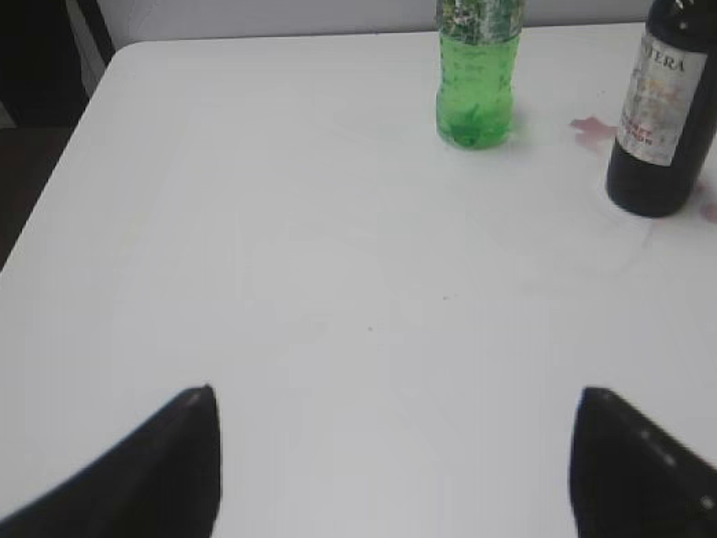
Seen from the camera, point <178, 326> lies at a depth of 46.9 centimetres.
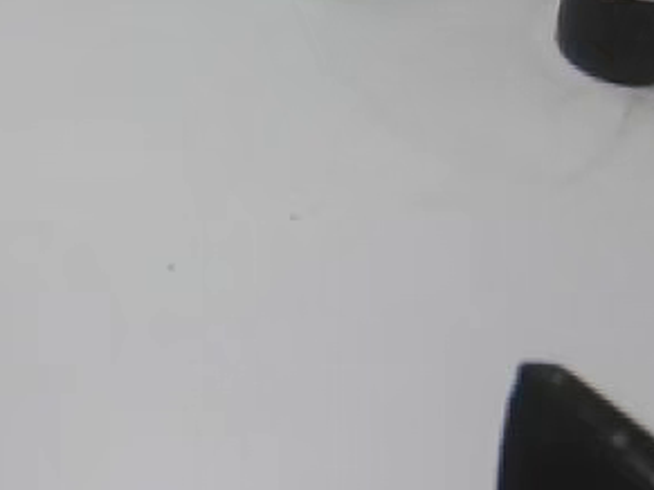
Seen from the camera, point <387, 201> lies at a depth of 48.2 centimetres.
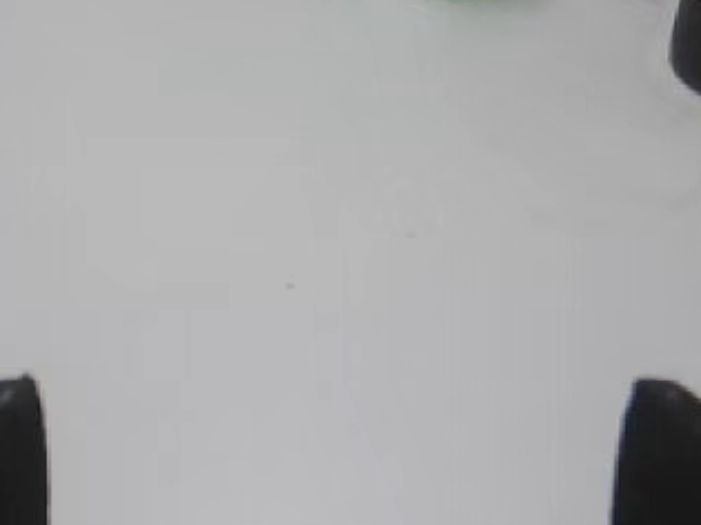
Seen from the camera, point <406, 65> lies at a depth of 54.3 centimetres.
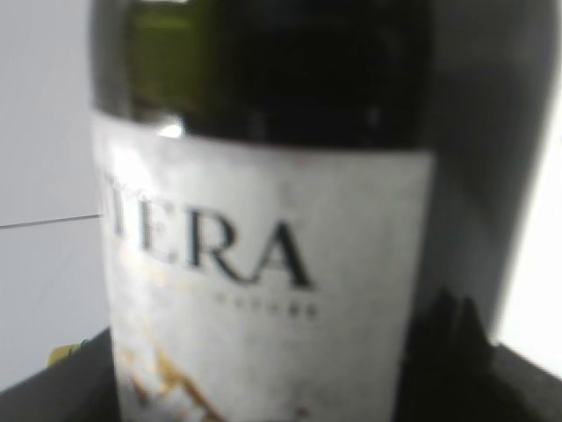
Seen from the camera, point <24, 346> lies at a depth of 42.2 centimetres.
